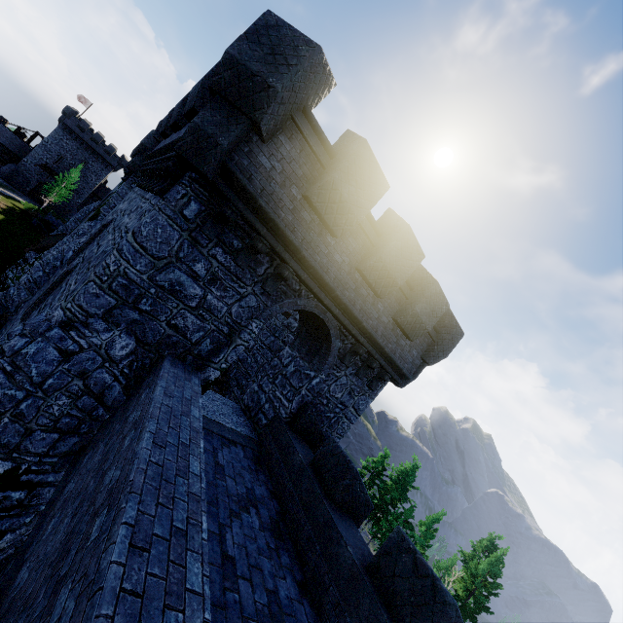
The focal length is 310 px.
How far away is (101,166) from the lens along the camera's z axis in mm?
60438

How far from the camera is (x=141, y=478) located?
3.37 m

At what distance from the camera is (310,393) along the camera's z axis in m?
9.88

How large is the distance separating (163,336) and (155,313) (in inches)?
22.6

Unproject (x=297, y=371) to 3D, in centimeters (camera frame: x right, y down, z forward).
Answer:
(-48, 204, 1059)

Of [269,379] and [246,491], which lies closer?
[246,491]

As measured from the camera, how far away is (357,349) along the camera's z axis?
33.3ft

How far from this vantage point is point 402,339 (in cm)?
1088

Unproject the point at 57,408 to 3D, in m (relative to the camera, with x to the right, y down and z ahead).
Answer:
(-4.80, 1.83, 5.89)

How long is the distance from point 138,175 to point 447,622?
2627 cm

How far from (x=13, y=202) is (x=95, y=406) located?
58.4 meters

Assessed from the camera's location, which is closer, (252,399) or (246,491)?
(246,491)

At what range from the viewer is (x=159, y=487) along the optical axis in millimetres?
3453

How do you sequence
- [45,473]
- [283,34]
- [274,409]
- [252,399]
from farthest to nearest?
[252,399]
[274,409]
[45,473]
[283,34]

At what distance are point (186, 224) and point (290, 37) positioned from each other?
4.00m

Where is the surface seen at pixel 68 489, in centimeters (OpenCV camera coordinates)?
(-397, 291, 509)

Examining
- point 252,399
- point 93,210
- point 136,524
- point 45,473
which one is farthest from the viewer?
point 93,210

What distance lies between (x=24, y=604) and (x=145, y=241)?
5414 millimetres

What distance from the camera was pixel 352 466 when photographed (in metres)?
6.95

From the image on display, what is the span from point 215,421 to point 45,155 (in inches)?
2847

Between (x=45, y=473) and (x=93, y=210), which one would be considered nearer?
(x=45, y=473)

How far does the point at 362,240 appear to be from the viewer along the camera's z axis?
27.8 feet

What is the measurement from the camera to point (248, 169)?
632cm
